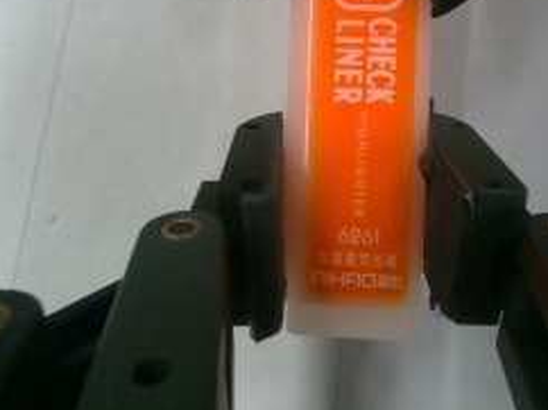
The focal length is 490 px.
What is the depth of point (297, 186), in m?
0.08
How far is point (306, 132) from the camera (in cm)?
8.0
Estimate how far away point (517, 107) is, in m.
0.13
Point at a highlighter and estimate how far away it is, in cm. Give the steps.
Pixel: (361, 157)
Opposite edges: (283, 130), (426, 135)
Size in the image = √((426 - 283)² + (135 - 130)²) = 143 px
Physical size ≈ 2.3 cm
Distance from the camera = focal length × physical size / size in the image = 490 × 2.3 / 143 = 7.9 cm
